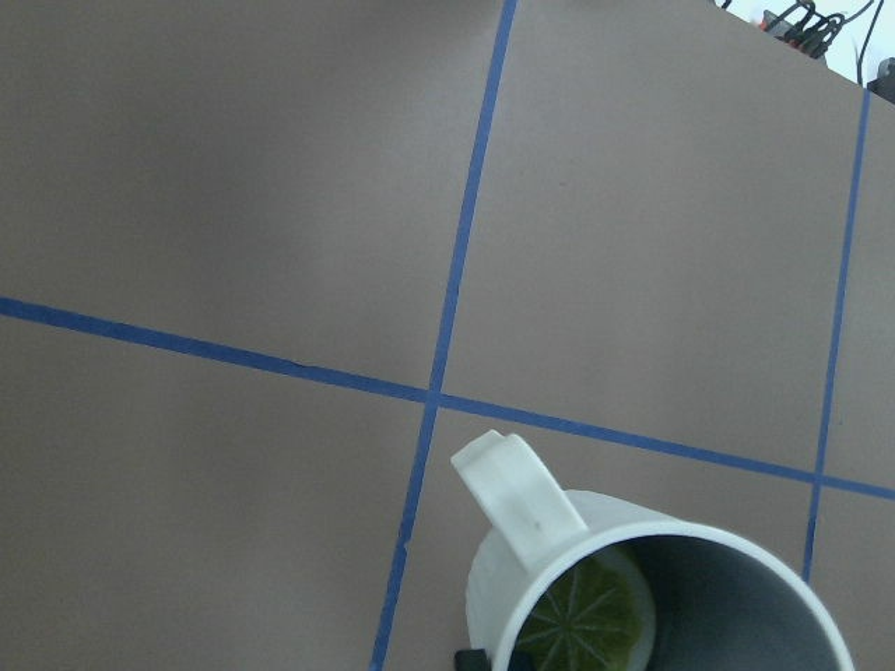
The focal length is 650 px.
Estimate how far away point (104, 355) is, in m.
0.38
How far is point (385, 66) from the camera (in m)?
0.46
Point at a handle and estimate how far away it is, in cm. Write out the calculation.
Position in the image: (511, 482)
Endpoints: (479, 438), (556, 548)
Size in pixels = √((556 - 479)² + (548 - 438)²) = 134 px
Physical size ≈ 3.9 cm
Depth = focal length · physical size / size in pixels = 650 · 3.9 / 134 = 18.9 cm
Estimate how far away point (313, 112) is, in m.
0.44
